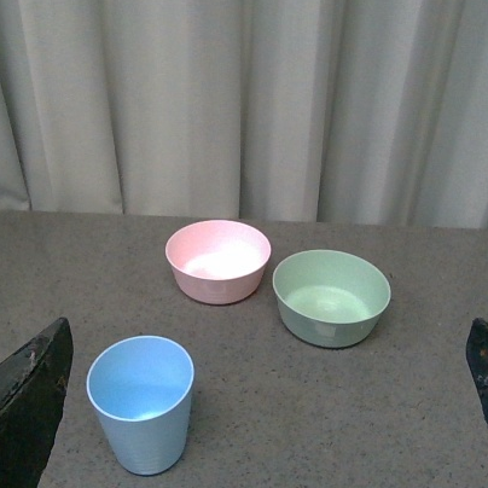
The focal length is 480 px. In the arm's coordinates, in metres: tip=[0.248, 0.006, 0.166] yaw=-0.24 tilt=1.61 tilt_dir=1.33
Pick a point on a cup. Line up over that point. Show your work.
Cup: pixel (140, 379)
Going straight down, the gripper lands: below the image
Error right in the image ≈ -0.079 m
Error up in the image ≈ 0.208 m
Image right, in the arm's axes = (cos(yaw), sin(yaw)) = (cos(-0.24), sin(-0.24)) = (0.971, -0.238)
Image up, in the arm's axes = (-sin(yaw), cos(yaw)) = (0.238, 0.971)
Move = error right * image right + error up * image up = -0.079 * (0.971, -0.238) + 0.208 * (0.238, 0.971) = (-0.027, 0.221) m
Goal = tip + move = (0.248, 0.006) + (-0.027, 0.221) = (0.221, 0.227) m
Distance to move = sqrt((-0.027)^2 + 0.221^2) = 0.223 m
Already lined up (within 0.02 m)? 0.223 >= 0.02, so no
